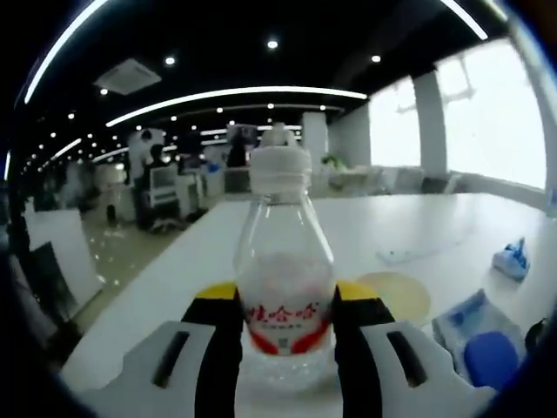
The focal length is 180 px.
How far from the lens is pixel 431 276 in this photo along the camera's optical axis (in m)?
0.215

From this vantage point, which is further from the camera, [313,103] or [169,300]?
[313,103]

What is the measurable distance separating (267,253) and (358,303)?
0.048 metres

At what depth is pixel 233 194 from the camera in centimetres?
203.2

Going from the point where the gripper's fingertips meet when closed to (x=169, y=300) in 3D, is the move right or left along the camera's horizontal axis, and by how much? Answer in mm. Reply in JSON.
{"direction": "left", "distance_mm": 159}

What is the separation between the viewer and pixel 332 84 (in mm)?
3530

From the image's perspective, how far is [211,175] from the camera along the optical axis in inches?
178.08

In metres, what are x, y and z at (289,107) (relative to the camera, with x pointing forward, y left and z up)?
(4.752, -0.101, 2.733)

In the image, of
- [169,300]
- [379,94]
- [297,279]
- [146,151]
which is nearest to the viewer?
[297,279]

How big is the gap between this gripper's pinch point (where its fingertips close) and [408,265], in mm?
267

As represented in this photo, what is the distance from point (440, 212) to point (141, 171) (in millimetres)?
3474

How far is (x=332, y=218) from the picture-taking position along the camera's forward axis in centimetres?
56.4

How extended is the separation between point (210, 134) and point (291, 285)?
566.6 centimetres

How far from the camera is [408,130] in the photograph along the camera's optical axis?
8.782 feet

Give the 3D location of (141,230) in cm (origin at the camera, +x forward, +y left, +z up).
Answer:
(248.7, 252.9, -46.3)

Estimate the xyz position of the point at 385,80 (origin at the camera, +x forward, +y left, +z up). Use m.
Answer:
(2.871, -2.121, 2.632)

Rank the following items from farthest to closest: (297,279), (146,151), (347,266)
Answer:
1. (146,151)
2. (347,266)
3. (297,279)

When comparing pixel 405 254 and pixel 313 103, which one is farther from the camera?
pixel 313 103

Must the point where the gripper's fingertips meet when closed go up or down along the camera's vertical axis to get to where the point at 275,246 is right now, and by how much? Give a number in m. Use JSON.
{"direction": "up", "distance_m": 0.033}

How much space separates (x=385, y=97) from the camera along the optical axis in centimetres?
307.8

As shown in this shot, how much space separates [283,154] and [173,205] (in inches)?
112.14

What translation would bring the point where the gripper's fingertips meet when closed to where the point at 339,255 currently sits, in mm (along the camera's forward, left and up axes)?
(204, -104, -47)

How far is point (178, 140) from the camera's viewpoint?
2.749 meters

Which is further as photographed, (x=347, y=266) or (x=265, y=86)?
(x=265, y=86)

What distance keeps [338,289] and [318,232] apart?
0.036 meters

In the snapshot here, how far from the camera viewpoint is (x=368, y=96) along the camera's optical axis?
12.001 feet

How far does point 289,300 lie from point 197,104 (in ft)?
17.162
